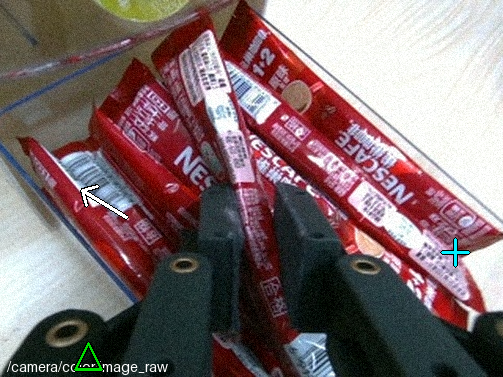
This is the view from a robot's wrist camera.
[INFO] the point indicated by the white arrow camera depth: 9.6 centimeters
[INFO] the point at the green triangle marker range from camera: 5.0 centimeters
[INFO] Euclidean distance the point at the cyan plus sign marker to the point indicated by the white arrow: 14.9 centimeters
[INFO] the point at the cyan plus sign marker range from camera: 15.2 centimeters
